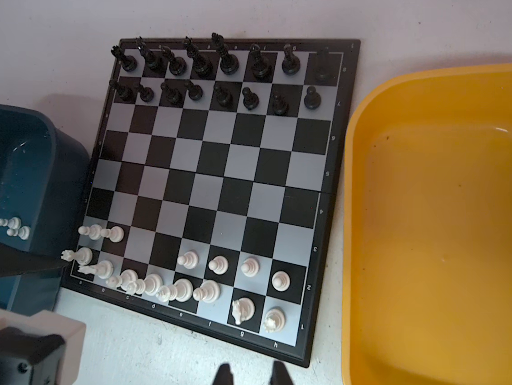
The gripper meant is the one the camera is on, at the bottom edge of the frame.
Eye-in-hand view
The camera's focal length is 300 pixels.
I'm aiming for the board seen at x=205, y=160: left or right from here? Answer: left
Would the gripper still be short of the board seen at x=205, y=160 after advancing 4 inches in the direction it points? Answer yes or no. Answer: yes
